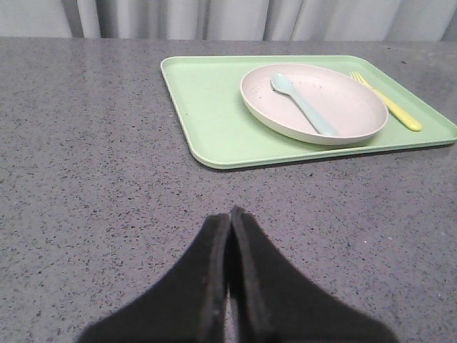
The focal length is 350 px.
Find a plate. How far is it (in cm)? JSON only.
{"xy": [353, 108], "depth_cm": 50.2}
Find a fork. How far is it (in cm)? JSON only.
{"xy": [407, 119], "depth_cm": 49.3}
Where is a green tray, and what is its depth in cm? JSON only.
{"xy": [226, 138], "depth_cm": 41.7}
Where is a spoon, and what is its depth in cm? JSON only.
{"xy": [281, 83], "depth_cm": 52.1}
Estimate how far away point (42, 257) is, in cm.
27.0
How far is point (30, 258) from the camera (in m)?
0.268
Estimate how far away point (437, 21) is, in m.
0.818
